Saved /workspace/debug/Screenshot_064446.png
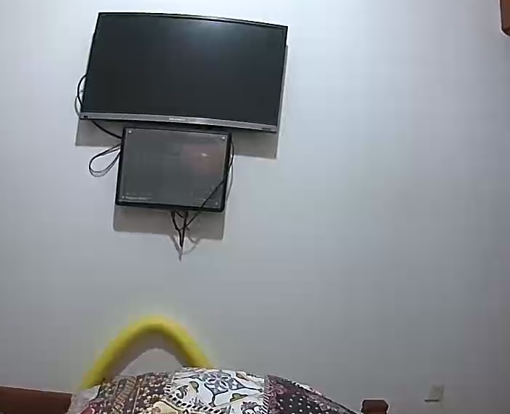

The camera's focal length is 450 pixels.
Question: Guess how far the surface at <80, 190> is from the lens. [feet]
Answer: Close to 5.3 feet.

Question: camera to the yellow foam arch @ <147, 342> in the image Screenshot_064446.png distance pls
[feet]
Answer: 5.3 feet, roughly.

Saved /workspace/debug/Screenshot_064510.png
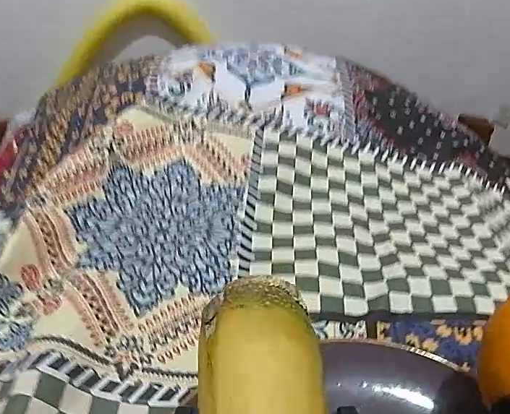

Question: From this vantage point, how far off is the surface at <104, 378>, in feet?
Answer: 0.7 feet, roughly.

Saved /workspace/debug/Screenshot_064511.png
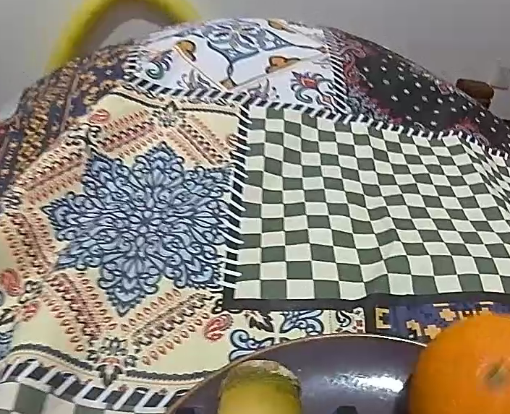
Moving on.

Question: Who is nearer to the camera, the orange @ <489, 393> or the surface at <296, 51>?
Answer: I'd say the orange @ <489, 393>.

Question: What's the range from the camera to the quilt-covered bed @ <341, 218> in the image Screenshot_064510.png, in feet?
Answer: Depth: 1.1 feet.

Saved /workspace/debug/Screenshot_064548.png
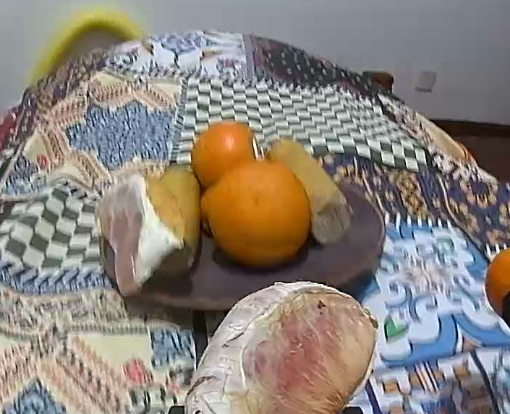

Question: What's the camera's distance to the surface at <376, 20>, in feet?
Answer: Depth: 5.0 feet.

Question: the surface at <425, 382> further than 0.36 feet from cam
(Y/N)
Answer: Y

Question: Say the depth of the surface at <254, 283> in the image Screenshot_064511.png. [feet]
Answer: The surface at <254, 283> in the image Screenshot_064511.png sits about 0.8 feet away.

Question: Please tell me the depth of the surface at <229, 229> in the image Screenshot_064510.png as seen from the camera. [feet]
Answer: The depth is 1.0 feet.

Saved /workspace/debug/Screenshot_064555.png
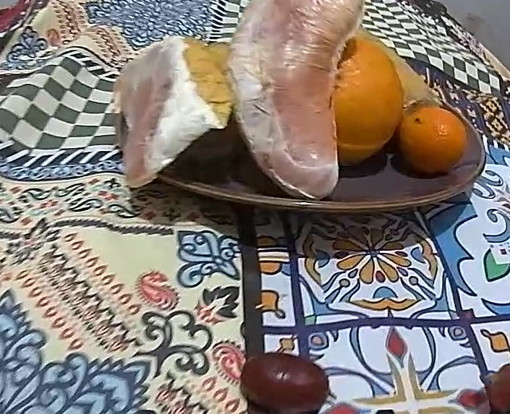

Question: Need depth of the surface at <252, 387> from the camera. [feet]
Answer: Depth: 0.4 feet.

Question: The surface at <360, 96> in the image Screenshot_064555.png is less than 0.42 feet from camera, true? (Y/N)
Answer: N

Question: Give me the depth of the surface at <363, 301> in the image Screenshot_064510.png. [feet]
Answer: Estimated at 0.9 feet.

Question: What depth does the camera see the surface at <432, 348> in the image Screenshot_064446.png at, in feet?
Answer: It's 5.9 feet away.

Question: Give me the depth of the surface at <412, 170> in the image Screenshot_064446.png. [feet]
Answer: 5.8 feet from the camera.

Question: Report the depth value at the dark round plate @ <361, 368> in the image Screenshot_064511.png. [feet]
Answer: Maybe 0.6 feet.

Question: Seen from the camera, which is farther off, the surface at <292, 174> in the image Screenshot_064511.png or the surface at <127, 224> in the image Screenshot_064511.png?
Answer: Probably the surface at <292, 174> in the image Screenshot_064511.png.

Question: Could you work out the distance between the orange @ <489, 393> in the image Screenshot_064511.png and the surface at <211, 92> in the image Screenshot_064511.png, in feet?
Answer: Estimated: 1.0 feet.

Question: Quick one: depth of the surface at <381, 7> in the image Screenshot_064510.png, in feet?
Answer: The surface at <381, 7> in the image Screenshot_064510.png sits about 4.0 feet away.

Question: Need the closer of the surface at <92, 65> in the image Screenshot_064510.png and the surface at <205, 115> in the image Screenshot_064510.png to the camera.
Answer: Going with the surface at <205, 115> in the image Screenshot_064510.png.

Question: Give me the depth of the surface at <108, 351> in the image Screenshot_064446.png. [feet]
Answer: 5.2 feet, roughly.

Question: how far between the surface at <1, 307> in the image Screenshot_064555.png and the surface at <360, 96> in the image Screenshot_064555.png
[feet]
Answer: It's about 0.5 feet.

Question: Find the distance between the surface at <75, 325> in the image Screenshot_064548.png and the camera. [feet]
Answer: Approximately 0.8 feet.

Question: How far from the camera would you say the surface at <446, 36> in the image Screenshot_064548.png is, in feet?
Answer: Depth: 5.3 feet.

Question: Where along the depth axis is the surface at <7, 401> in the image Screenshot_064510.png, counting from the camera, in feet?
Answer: I'd say 0.5 feet.

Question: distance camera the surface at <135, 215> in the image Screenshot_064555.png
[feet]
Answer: That's 0.6 feet.

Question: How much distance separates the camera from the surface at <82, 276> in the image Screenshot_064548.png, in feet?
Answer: 0.9 feet from the camera.

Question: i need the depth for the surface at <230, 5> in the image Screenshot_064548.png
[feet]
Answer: The surface at <230, 5> in the image Screenshot_064548.png sits about 4.5 feet away.

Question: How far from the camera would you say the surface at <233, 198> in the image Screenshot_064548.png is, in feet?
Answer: About 0.9 feet.

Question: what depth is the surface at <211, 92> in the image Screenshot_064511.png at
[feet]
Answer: Its depth is about 1.2 feet.

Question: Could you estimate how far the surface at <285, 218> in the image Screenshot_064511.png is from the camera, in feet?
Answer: 1.0 feet or so.

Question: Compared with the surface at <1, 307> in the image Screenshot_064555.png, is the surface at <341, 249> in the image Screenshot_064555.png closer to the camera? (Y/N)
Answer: N

